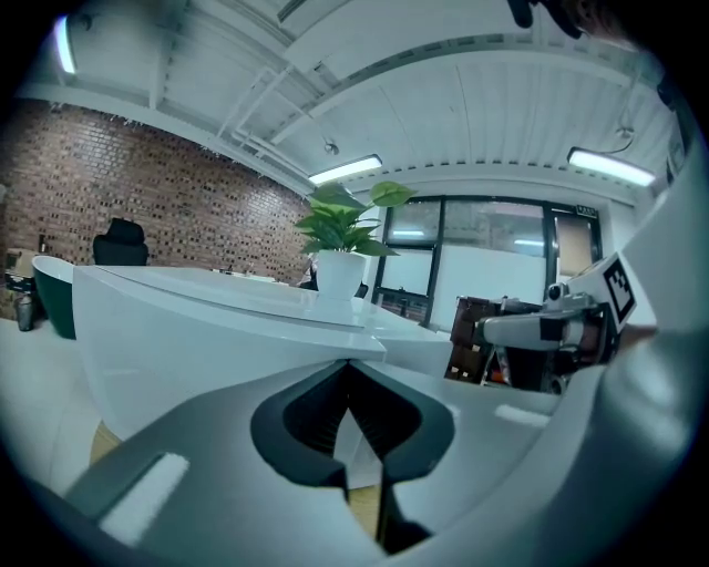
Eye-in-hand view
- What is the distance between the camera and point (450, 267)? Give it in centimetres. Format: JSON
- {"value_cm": 227}
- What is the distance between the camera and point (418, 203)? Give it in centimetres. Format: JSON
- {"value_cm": 257}
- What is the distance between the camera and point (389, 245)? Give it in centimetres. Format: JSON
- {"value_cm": 282}
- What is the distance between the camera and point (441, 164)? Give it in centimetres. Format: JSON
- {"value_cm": 198}
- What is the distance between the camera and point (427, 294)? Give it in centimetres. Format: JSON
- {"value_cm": 238}
